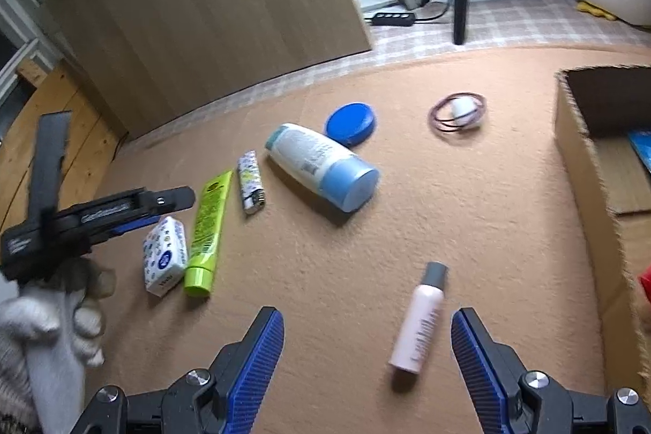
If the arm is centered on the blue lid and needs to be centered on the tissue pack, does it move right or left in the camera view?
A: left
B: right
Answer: A: left
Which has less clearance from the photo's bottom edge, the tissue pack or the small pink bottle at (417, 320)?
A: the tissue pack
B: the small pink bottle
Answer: B: the small pink bottle
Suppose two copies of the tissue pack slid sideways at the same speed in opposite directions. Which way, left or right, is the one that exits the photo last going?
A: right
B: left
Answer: A: right
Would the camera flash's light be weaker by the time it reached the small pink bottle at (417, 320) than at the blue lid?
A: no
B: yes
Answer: A: no
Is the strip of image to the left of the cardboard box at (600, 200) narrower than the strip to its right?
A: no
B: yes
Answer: A: no
